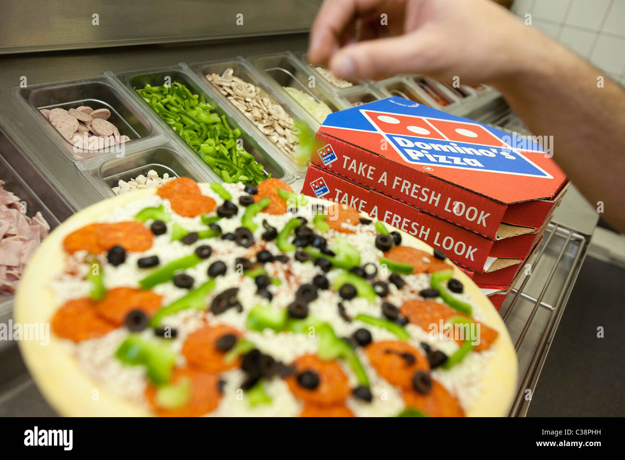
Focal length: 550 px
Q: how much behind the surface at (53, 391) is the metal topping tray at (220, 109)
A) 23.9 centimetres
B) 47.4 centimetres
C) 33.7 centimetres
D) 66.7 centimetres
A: B) 47.4 centimetres
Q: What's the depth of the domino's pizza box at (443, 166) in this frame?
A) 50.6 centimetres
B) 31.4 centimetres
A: A) 50.6 centimetres
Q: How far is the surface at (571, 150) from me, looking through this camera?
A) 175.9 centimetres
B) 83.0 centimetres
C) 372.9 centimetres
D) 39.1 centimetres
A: D) 39.1 centimetres
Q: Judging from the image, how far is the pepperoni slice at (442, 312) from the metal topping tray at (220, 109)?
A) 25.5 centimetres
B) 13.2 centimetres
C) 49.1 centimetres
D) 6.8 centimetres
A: C) 49.1 centimetres
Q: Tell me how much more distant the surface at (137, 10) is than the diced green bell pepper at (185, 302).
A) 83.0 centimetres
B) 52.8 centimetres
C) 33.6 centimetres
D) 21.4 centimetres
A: C) 33.6 centimetres
